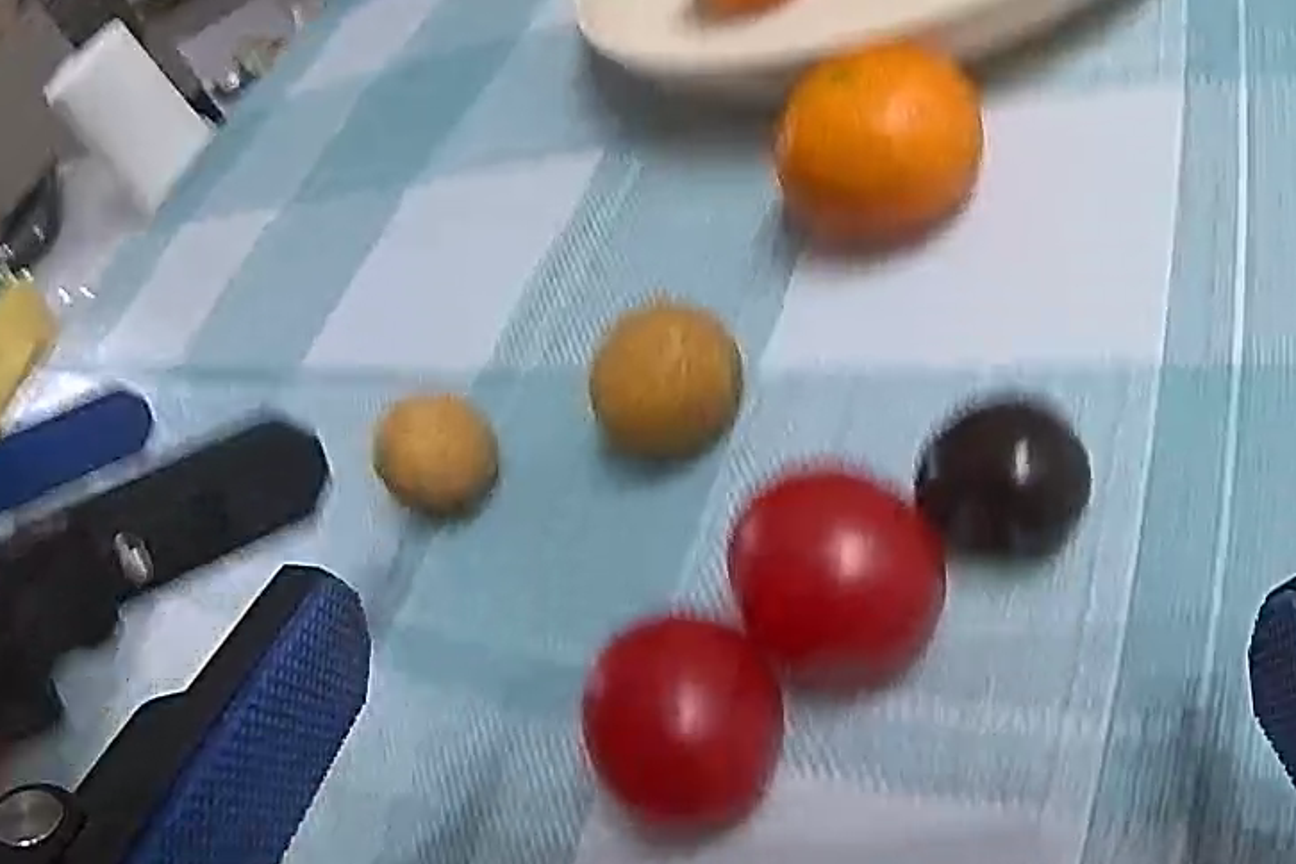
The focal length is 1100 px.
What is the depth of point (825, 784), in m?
0.148
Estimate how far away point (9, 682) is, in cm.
10.1
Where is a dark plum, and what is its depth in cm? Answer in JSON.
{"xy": [1002, 472], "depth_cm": 15.0}
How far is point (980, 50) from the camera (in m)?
0.231
